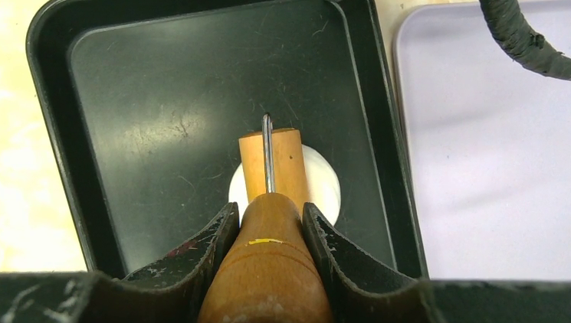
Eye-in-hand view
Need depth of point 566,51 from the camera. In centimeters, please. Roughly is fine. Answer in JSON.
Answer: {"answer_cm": 32}
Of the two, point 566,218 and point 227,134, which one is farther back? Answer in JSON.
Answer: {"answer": "point 566,218"}
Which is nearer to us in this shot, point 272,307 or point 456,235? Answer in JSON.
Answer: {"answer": "point 272,307"}
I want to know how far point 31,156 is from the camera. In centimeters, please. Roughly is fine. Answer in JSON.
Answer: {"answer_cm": 22}
